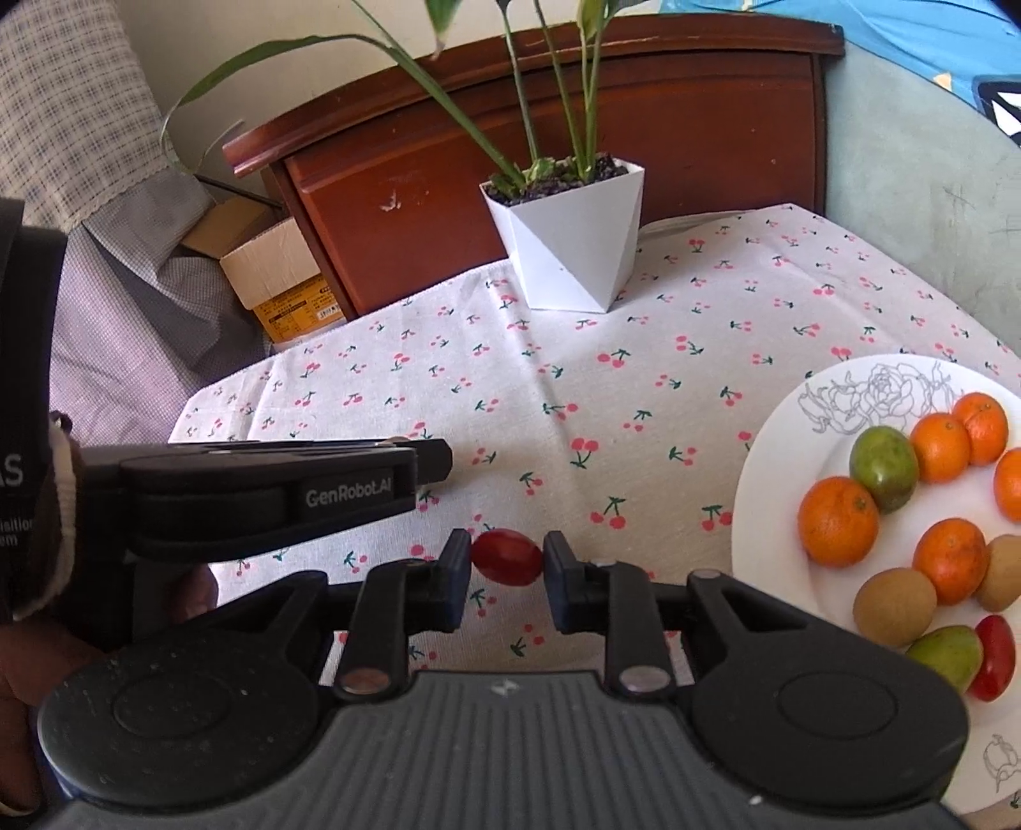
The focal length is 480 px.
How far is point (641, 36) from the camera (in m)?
0.227
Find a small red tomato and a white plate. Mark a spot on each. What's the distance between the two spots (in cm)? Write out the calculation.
Small red tomato: pixel (505, 557), depth ≈ 13.6 cm
White plate: pixel (803, 445), depth ≈ 16.7 cm
Offset across the image ≈ 12.6 cm
Depth offset = 16.7 − 13.6 = 3.1 cm
Total distance = √(offset across the image² + depth offset²) = √(12.6² + 3.1²) = 13.0 cm
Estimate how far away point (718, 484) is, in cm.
18.2
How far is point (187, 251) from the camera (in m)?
0.419
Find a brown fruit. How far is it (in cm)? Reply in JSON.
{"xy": [894, 603], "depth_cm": 10.1}
